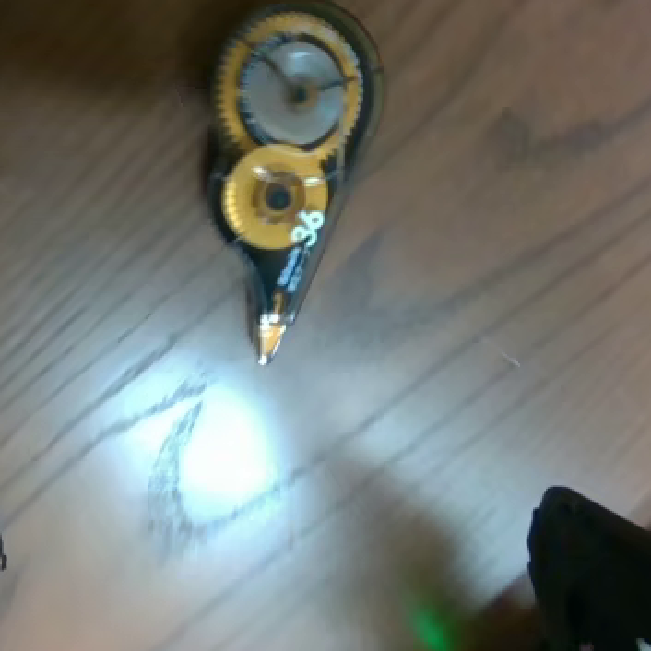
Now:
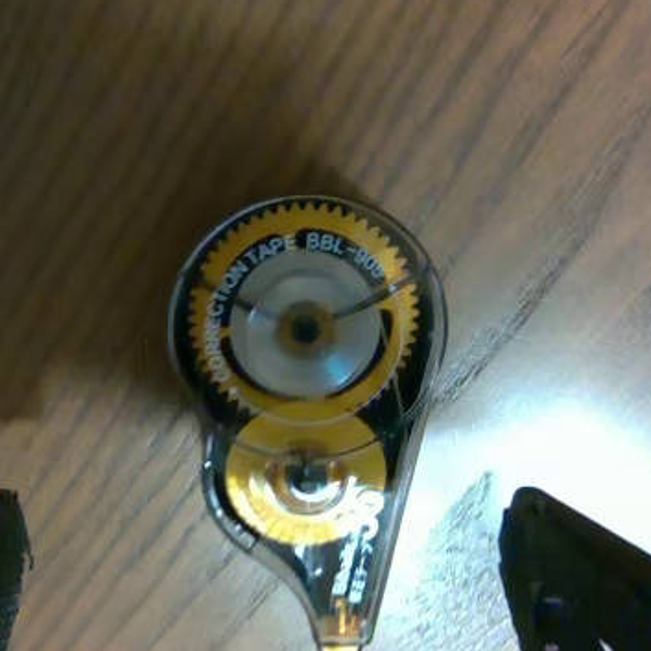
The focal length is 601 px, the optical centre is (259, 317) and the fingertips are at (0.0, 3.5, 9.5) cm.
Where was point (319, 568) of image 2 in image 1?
[272, 265]
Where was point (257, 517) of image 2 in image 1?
[239, 222]
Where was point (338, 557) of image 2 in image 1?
[286, 258]
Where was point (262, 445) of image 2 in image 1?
[255, 169]
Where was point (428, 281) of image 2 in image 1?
[374, 79]
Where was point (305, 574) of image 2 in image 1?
[261, 266]
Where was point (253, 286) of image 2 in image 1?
[274, 57]
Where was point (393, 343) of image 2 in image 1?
[343, 124]
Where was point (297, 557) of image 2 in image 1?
[259, 255]
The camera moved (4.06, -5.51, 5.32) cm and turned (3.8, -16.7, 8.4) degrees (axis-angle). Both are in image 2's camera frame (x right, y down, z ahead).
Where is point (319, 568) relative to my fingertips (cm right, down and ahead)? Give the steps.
Same point in image 1: (272, 265)
Lens distortion: small
Without the rotation = (272, 265) rotated by (-3.8, 16.7, -8.4) degrees = (447, 289)
Shift in y = 289 − 568 = -279 px
Pixels from centre = 289 − 317 = -28 px
Depth = (focal length × move down − pixels from centre × move ahead) / shift = (601 × (-5.51) − (-28) × 5.32) / (-279) = (-3311.51 − (-148.96)) / (-279) = -3162.55 / (-279) = 11.3 cm
Right of the camera = (x − centre x) × depth / focal length = (319 − 259) × 11.3 / 601 = 1.1 cm
Down from the camera = (y − centre y) × depth / focal length = (568 − 317) × 11.3 / 601 = 4.7 cm
From the fingertips = (right, down, depth) − fingertips = (1.1, 4.7, 11.3) − (0.0, 3.5, 9.5) = (1.1, 1.2, 1.8) cm
Between the fingers? no
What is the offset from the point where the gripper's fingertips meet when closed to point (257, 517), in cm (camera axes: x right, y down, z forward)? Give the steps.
Same point in image 1: (239, 222)
Lens distortion: small
Without the rotation = (239, 222) rotated by (-3.8, 16.7, -8.4) degrees = (405, 251)
Shift in y = 251 − 517 = -266 px
Pixels from centre = 251 − 317 = -66 px
Depth = (focal length × move down − pixels from centre × move ahead) / shift = (601 × (-5.51) − (-66) × 5.32) / (-266) = (-3311.51 − (-351.12)) / (-266) = -2960.39 / (-266) = 11.1 cm
Right of the camera = (x − centre x) × depth / focal length = (257 − 259) × 11.1 / 601 = 0.0 cm
Down from the camera = (y − centre y) × depth / focal length = (517 − 317) × 11.1 / 601 = 3.7 cm
From the fingertips = (right, down, depth) − fingertips = (0.0, 3.7, 11.1) − (0.0, 3.5, 9.5) = (0.0, 0.2, 1.6) cm
Between the fingers? maybe
